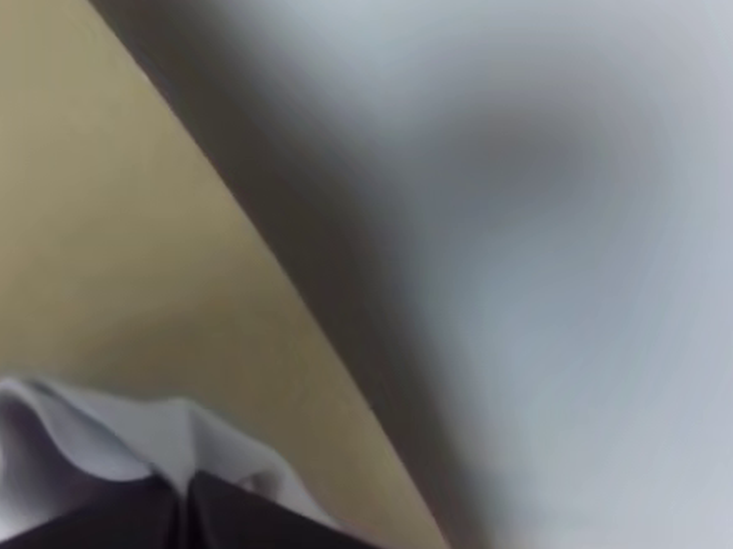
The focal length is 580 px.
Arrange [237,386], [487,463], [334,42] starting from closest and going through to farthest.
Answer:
[237,386] → [334,42] → [487,463]

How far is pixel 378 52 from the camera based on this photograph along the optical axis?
0.324 m

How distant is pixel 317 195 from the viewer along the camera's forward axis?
0.433m

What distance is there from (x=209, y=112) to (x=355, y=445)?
0.278 meters

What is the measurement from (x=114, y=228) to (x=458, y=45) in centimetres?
23.9

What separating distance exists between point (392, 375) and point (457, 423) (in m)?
0.093

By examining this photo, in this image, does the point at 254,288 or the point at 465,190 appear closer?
the point at 254,288

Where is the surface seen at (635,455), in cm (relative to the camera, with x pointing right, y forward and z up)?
(27.7, 50.4, -16.0)

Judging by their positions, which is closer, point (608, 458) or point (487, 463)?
point (608, 458)

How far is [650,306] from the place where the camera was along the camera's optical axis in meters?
0.378

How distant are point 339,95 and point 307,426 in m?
0.232

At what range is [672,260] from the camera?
34.3 cm

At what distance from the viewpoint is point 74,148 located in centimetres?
12.0

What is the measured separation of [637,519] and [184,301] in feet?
2.126

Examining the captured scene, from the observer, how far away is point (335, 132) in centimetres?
38.2

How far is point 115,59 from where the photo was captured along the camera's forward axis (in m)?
0.131

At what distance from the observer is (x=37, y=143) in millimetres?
112

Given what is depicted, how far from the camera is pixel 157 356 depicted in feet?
0.463

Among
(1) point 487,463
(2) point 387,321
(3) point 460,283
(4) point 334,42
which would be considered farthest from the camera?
(1) point 487,463

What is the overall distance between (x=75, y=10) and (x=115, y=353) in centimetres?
8.9

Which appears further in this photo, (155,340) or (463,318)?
(463,318)

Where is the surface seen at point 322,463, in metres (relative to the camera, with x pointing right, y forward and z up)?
(-0.014, 0.206, -0.070)

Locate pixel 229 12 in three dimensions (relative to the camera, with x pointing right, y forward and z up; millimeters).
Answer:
(-76, 331, 168)
